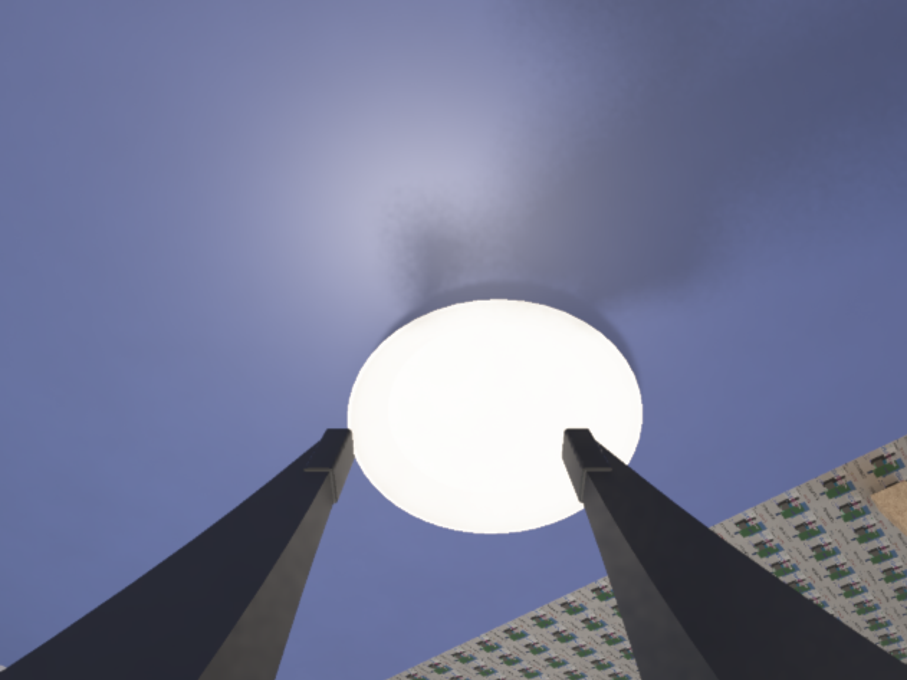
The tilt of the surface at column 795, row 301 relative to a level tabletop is 0 degrees.
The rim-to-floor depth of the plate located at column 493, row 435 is 16mm.
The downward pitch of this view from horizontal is 63 degrees.
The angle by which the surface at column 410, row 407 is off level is 0 degrees.
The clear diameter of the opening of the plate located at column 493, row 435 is 165mm.
